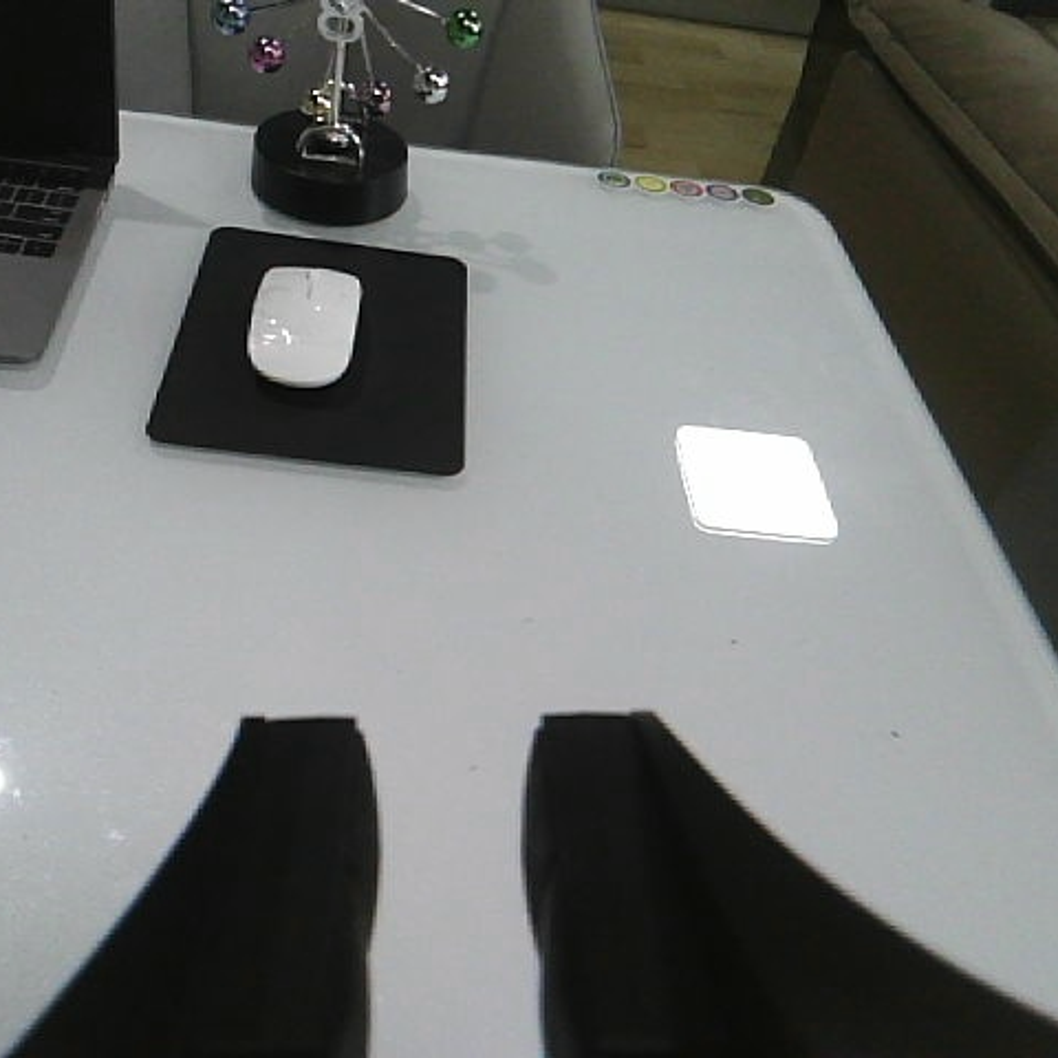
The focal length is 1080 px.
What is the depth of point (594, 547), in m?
0.54
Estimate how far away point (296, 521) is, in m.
0.52
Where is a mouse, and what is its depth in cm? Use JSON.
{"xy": [307, 307], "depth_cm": 60.7}
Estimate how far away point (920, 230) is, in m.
1.31
